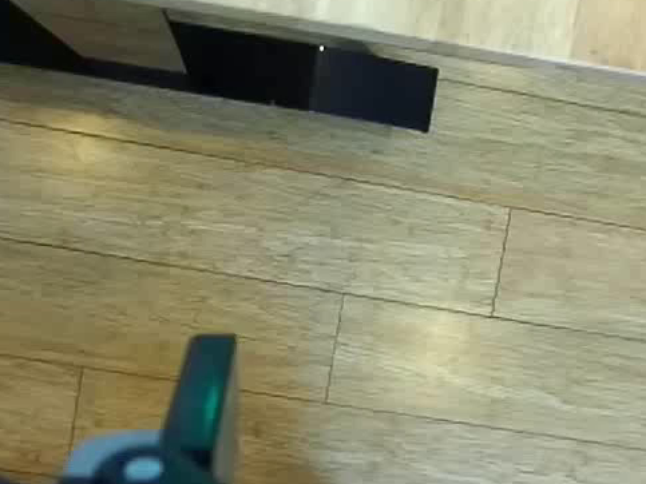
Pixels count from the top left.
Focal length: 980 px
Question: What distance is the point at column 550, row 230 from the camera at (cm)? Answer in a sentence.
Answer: Relative to the camera, the point at column 550, row 230 sits at a depth of 123.1 cm.

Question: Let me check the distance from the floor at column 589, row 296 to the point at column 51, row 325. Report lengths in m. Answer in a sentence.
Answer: The straight-line distance between the floor at column 589, row 296 and the point at column 51, row 325 is 0.666 m.

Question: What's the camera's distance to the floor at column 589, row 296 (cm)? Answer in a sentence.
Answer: The range from the camera to the floor at column 589, row 296 is 124.1 cm.

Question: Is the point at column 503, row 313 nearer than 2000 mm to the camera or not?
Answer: yes

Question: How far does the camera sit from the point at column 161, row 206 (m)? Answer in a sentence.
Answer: The point at column 161, row 206 lies at roughly 1.179 m from the camera.

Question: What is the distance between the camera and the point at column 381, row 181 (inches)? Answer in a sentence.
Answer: The point at column 381, row 181 has a depth from the camera of 47.5 in.

